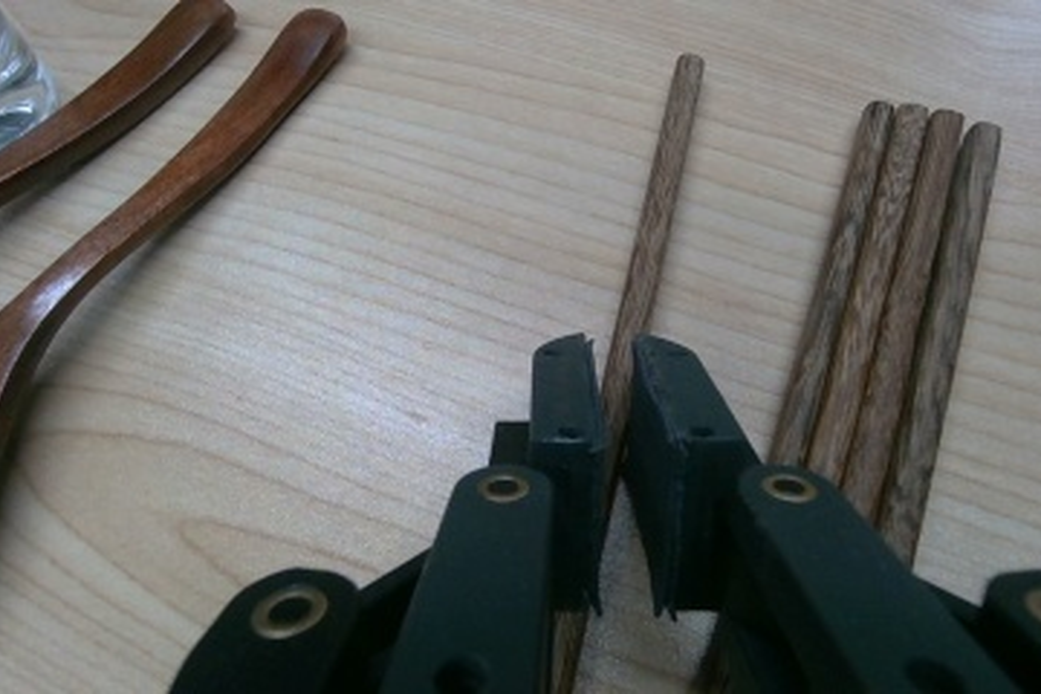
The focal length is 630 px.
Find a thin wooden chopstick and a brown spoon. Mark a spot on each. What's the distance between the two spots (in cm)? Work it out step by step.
Thin wooden chopstick: at (920, 226), depth ≈ 12.7 cm
Brown spoon: at (50, 140), depth ≈ 14.3 cm
Gap across the image ≈ 19.1 cm
Depth gap = 14.3 − 12.7 = 1.6 cm
Straight-line distance = √(gap across the image² + depth gap²) = √(19.1² + 1.6²) = 19.2 cm
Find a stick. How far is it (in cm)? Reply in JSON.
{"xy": [909, 481], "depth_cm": 10.4}
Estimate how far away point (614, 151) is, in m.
0.148
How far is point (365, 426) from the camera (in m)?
0.118
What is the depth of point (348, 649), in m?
0.052
